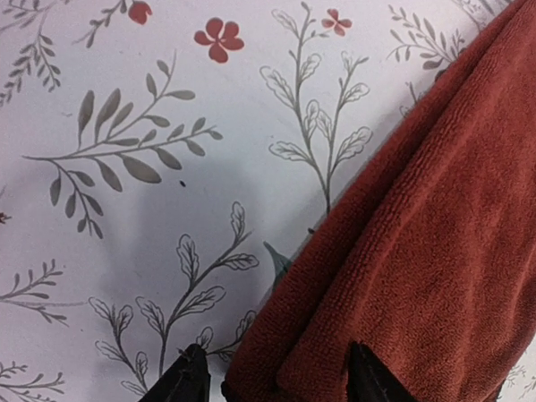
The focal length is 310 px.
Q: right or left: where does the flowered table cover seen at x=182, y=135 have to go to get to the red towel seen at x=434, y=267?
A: right
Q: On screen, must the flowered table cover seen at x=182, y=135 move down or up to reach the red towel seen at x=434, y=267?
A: down
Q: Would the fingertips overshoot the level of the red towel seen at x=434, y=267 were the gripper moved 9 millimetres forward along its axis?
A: nope
